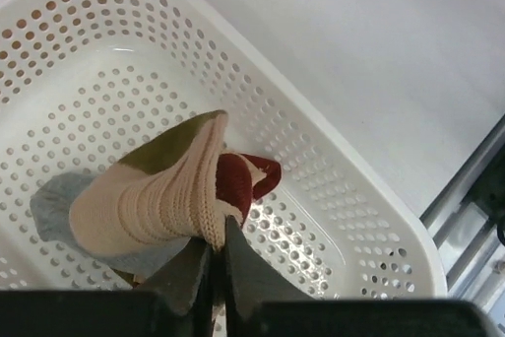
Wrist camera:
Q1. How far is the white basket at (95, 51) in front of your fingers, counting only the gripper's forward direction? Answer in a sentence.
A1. In the pointing direction, the distance still to close between the jaws and the white basket is 8.0 in.

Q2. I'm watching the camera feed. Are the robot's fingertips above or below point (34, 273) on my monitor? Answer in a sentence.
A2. In the photo, the robot's fingertips are above point (34, 273).

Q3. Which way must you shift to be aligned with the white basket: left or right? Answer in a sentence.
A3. To center on the white basket, the arm must translate left.

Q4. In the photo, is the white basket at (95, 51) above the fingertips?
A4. Yes.

